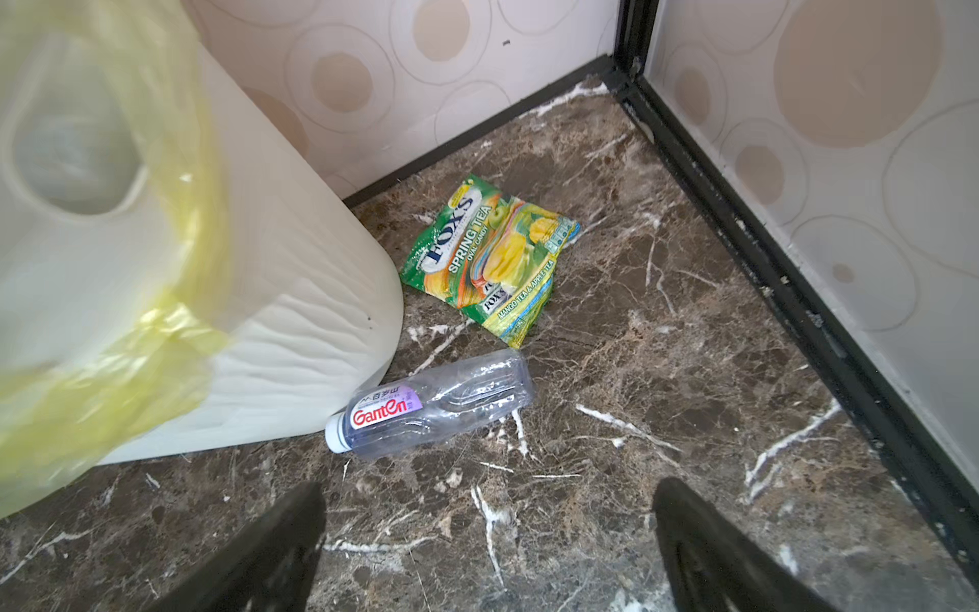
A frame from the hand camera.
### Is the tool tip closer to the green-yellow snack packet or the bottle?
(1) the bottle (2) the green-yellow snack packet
(1)

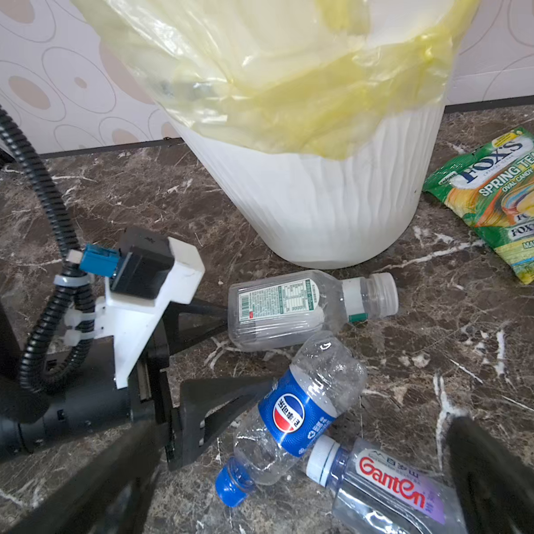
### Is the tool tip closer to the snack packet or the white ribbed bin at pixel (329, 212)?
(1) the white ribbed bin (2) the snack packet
(1)

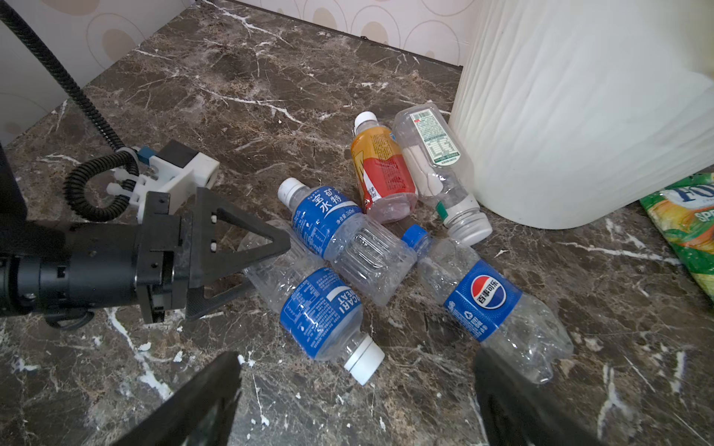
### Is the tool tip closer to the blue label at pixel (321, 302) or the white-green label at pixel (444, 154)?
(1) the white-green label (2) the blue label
(2)

